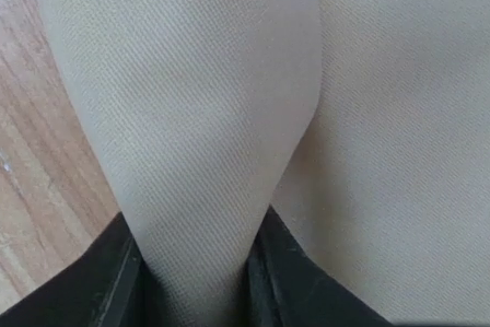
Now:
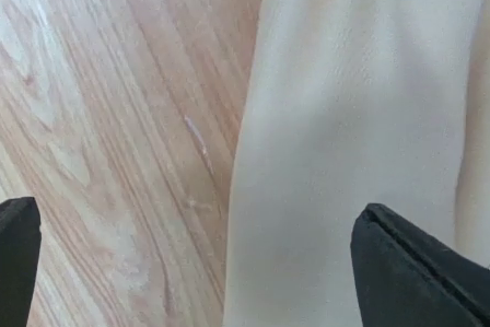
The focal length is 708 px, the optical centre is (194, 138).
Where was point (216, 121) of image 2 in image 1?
[15, 126]
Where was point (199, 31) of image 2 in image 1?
out of view
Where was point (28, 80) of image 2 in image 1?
out of view
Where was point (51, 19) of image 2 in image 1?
out of view
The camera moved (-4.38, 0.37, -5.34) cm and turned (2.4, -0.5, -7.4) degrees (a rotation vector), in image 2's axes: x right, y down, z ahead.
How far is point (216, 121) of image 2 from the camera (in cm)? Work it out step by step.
In image 1: (15, 126)
Lens distortion: small
With the camera's turn undone = (15, 126) rotated by (-2.4, 0.5, 7.4) degrees = (23, 133)
Shift in x = 23 - 216 = -193 px
Pixels from centre = 23 - 194 = -171 px
Depth = (focal length * move right - pixels from centre * move ahead) / shift = (708 * (-4.38) - (-171) * (-5.34)) / (-193) = (-3101.04 - 913.14) / (-193) = -4014.18 / (-193) = 20.8 cm
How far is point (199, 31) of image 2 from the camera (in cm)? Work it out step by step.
In image 1: out of view, so can't triangulate
Estimated depth ≈ 20.5 cm
